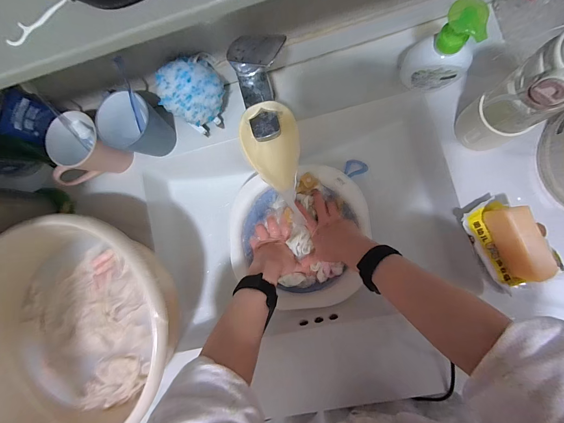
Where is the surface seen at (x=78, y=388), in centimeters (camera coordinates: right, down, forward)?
(-34.5, 30.0, 47.7)

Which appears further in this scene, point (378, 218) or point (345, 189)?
point (378, 218)

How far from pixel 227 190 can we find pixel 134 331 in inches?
12.35

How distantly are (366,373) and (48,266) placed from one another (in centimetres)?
57.9

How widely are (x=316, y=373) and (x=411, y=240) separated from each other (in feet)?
1.00

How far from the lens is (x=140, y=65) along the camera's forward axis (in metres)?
0.47

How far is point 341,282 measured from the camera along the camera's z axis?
1.686 feet

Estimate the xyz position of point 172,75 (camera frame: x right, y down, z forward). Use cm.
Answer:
(-16.2, -20.1, 41.7)

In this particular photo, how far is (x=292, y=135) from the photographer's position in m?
0.42

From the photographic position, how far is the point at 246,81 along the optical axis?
403mm

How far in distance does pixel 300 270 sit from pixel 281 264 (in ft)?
0.29

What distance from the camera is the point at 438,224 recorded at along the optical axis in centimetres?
51.3

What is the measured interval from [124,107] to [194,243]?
0.29 metres

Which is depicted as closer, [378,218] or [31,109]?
[31,109]

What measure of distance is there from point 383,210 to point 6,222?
0.71 m

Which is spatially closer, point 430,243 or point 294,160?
point 294,160

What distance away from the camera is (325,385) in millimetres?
472

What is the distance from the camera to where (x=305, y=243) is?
510mm

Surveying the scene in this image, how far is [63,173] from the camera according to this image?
48.0 centimetres

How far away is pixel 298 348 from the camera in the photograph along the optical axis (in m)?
0.49

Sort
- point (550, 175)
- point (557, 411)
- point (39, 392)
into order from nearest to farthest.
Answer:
point (557, 411) → point (550, 175) → point (39, 392)

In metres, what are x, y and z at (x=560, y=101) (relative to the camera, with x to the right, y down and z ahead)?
(0.273, -0.108, 0.276)

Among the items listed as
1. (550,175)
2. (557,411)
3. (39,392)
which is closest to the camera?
(557,411)
